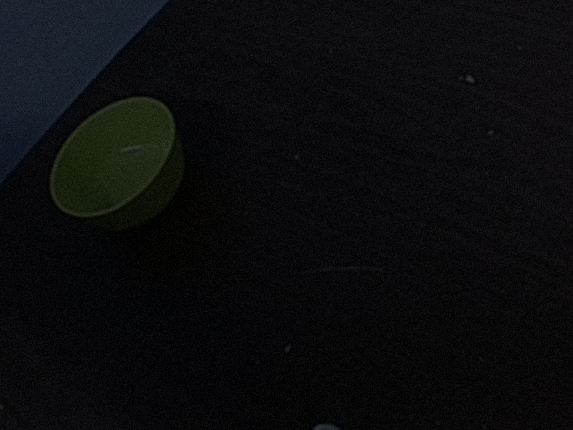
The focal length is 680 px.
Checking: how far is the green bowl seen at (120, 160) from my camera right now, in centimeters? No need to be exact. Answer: 55
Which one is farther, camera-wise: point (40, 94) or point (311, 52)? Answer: point (40, 94)
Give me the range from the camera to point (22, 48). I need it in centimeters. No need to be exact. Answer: 66
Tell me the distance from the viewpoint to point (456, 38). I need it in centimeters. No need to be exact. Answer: 51
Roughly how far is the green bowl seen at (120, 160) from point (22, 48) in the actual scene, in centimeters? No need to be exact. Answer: 21
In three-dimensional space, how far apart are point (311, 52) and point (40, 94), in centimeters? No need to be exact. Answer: 32
